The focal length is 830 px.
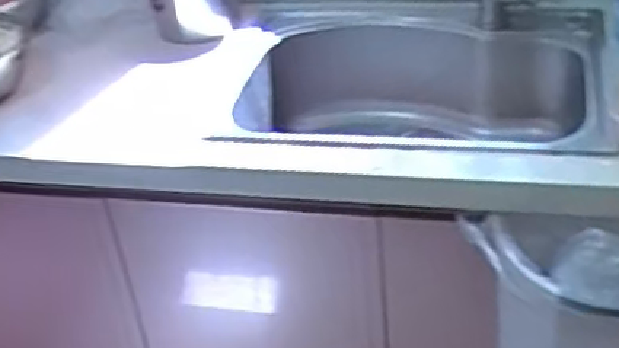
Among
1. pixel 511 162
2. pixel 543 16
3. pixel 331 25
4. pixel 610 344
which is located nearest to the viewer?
pixel 610 344

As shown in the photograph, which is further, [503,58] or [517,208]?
[503,58]

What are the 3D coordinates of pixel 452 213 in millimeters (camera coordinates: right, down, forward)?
(184, 51, 1086)

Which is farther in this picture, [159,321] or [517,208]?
[159,321]

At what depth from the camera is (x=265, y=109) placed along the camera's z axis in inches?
54.60

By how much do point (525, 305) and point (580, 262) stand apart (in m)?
0.094

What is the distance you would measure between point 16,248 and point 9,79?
31.6 cm

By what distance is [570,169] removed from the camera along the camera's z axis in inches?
42.30

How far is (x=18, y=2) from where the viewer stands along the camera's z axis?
1393 millimetres

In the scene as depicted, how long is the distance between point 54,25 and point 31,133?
15.25 inches

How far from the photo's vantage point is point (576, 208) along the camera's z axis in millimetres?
1027

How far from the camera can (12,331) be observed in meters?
1.506

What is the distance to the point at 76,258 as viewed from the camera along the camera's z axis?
1439 millimetres

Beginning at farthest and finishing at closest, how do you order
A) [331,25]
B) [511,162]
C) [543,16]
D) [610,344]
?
[331,25], [543,16], [511,162], [610,344]

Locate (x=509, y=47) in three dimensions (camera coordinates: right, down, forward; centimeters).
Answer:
(32.2, -20.5, 136.0)

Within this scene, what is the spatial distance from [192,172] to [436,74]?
22.51 inches

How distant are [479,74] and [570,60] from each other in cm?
20.3

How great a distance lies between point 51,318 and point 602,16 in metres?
1.076

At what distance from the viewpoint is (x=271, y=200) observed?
1.122 meters

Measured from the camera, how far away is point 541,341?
1.048 meters

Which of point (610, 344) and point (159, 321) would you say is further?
point (159, 321)

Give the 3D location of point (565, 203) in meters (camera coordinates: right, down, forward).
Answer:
(0.312, 0.036, 1.030)

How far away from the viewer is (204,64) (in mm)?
1256
